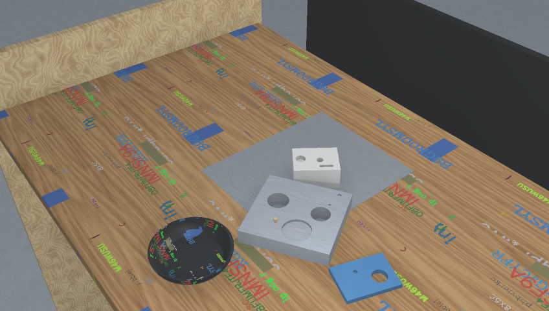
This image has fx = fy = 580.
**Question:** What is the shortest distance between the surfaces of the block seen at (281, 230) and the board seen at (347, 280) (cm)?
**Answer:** 0.9

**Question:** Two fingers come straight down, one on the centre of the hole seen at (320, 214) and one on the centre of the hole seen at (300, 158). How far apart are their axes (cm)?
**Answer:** 13.4

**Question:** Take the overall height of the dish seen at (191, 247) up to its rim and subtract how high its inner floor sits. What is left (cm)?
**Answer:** 2.6

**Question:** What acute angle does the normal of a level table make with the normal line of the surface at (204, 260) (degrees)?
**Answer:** 0

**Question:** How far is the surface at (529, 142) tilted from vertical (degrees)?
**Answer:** 0

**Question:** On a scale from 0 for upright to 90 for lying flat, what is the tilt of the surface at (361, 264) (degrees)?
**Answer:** 90

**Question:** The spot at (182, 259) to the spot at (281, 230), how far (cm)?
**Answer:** 16.7

